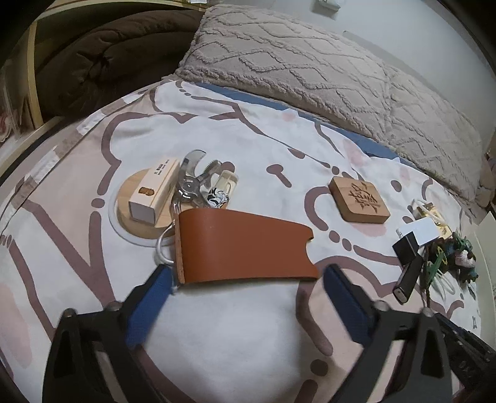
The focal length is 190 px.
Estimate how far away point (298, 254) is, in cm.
13.5
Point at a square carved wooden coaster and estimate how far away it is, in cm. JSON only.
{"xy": [359, 202], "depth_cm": 19.5}
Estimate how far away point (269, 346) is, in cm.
9.5
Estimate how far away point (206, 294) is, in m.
0.109
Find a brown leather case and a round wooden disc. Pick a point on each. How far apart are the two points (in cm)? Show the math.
Brown leather case: pixel (223, 244), depth ≈ 11.2 cm
Round wooden disc: pixel (143, 230), depth ≈ 11.9 cm
Difference across the image ≈ 5.8 cm
Depth difference = 11.9 - 11.2 = 0.7 cm
Total distance = sqrt(difference across the image^2 + depth difference^2) = sqrt(5.8^2 + 0.7^2) = 5.8 cm
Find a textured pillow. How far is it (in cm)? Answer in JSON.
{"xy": [255, 50], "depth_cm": 36.9}
